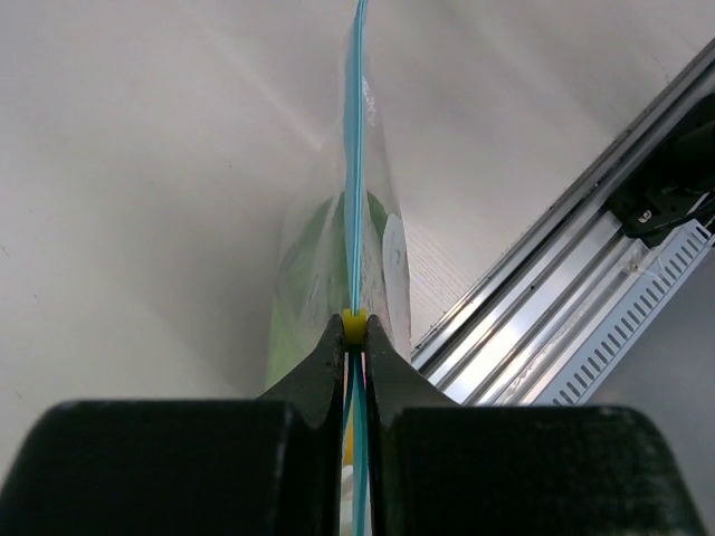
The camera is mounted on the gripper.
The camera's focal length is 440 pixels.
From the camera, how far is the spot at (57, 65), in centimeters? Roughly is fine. Maybe 38 cm.
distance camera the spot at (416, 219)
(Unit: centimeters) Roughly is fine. Maybe 41 cm.
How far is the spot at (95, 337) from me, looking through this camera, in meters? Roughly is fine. About 0.35 m from the camera.
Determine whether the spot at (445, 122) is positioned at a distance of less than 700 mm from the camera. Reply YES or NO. YES
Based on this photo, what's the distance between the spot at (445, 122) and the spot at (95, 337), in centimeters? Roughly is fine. They're about 37 cm apart.
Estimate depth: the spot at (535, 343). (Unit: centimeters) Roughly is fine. Roughly 42 cm.
